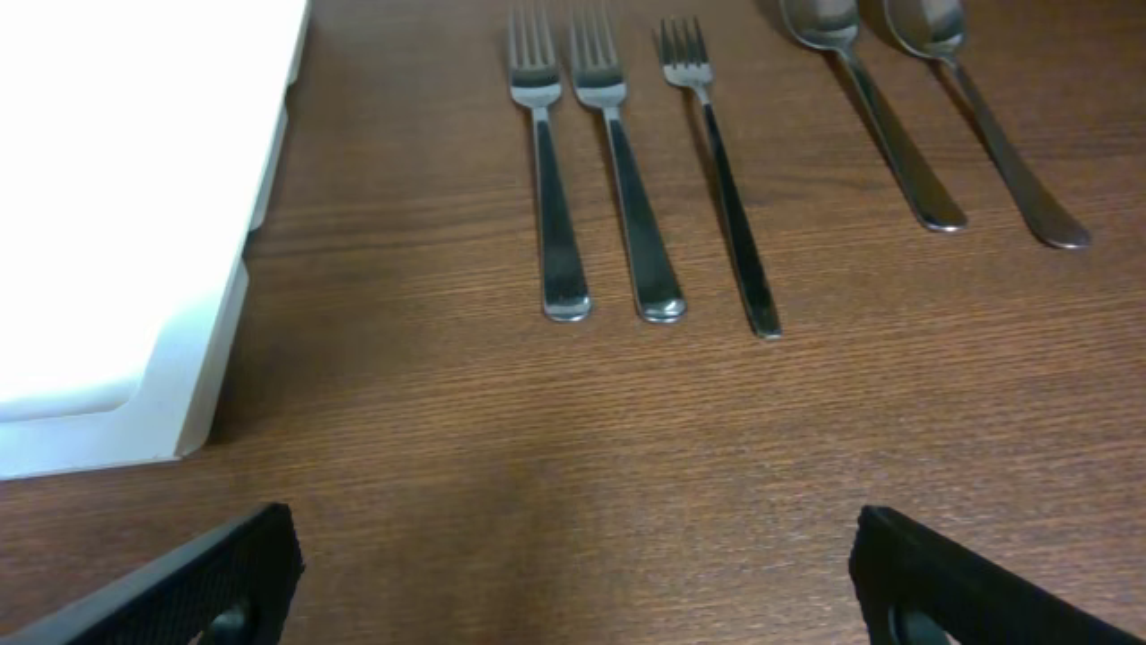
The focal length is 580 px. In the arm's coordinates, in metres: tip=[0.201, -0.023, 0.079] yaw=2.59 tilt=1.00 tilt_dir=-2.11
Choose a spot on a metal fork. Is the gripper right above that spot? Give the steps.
Metal fork: at (686, 65)
Where the gripper would land: (575, 606)
Offset right in the image: about 0.059 m
Offset up in the image: about 0.258 m
Image right, in the arm's axes = (cos(yaw), sin(yaw)) = (cos(2.59), sin(2.59)) = (-0.852, 0.524)
Image up, in the arm's axes = (-sin(yaw), cos(yaw)) = (-0.524, -0.852)
Move = offset right * image right + offset up * image up = 0.059 * (-0.852, 0.524) + 0.258 * (-0.524, -0.852) = (-0.185, -0.189) m
Goal = tip + move = (0.201, -0.023) + (-0.185, -0.189) = (0.016, -0.212) m
Distance to move = sqrt((-0.185)^2 + (-0.189)^2) = 0.264 m
Lined up (within 0.02 m)? 0.264 >= 0.02, so no
